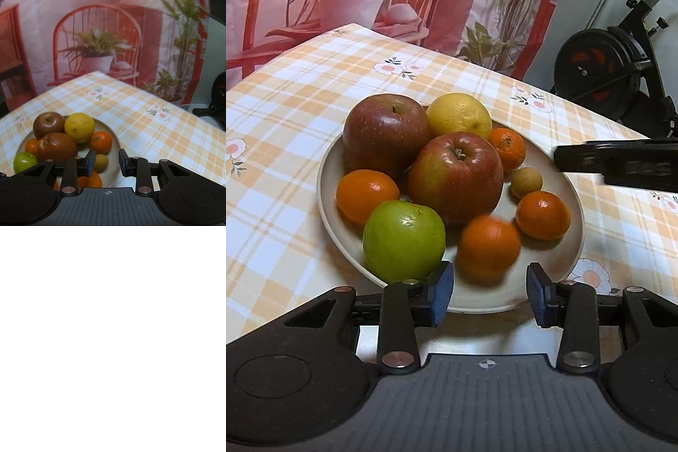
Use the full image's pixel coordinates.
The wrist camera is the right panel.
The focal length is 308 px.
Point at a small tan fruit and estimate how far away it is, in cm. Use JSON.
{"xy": [526, 182], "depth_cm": 24.7}
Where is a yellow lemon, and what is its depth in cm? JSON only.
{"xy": [460, 115], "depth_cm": 22.5}
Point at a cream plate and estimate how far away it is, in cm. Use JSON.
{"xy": [552, 259], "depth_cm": 21.3}
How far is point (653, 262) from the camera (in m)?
0.266
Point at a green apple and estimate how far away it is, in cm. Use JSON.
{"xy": [405, 239], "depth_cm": 14.6}
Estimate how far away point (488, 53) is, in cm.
85.6
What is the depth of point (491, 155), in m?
0.196
